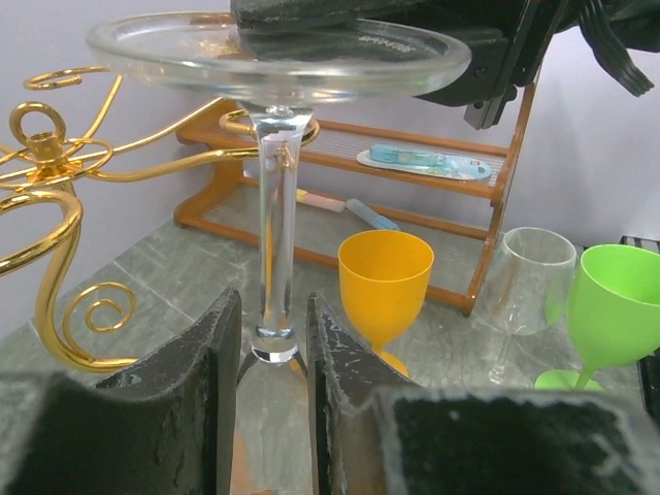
- Tell me how far into the scene the spot at pixel (615, 330) sits, measured from the camera.
A: 32in
B: 70in
C: 15in
D: 7in
- C
- Tell me how far into the scene the spot at pixel (561, 238) sits, measured from the camera.
A: 4in
B: 8in
C: 16in
- C
- Tell me how far into the scene the spot at pixel (608, 184) sits, measured from the camera.
A: 20in
B: 28in
- B
- Tell me how far into the scene the spot at pixel (334, 134) sits, measured from the camera.
A: 49in
B: 27in
- B
- Tell me how far into the scene the spot at pixel (126, 459) sits, measured from the camera.
A: 2in
B: 3in
- A
- Tell me how far into the scene the spot at pixel (238, 301) sits, measured from the camera.
A: 5in
B: 4in
- A
- How far into the scene is the spot at pixel (418, 253), counting from the camera?
A: 10in
B: 17in
- B
- I'm wondering how far the spot at pixel (418, 253) is from the spot at pixel (334, 134).
A: 6in
B: 3in
C: 13in
- C
